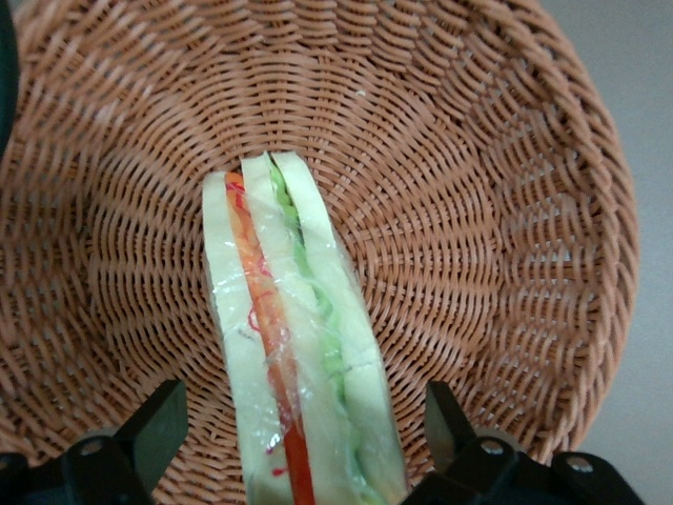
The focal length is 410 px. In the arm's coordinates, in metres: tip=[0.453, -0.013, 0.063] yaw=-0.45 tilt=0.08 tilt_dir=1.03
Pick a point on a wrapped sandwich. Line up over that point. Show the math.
Wrapped sandwich: at (300, 347)
Where the gripper would land: (309, 388)
Gap right in the picture ≈ 0.000 m
Gap up in the picture ≈ 0.027 m
Picture right, in the arm's axes = (cos(yaw), sin(yaw)) = (cos(-0.45), sin(-0.45)) = (0.900, -0.435)
Picture up, in the arm's axes = (-sin(yaw), cos(yaw)) = (0.435, 0.900)
Move = gap right * picture right + gap up * picture up = 0.000 * (0.900, -0.435) + 0.027 * (0.435, 0.900) = (0.012, 0.024) m
Target = tip + move = (0.453, -0.013) + (0.012, 0.024) = (0.465, 0.011) m
Distance to move = sqrt(0.012^2 + 0.024^2) = 0.027 m
Already lined up (within 0.02 m)? 0.027 >= 0.02, so no
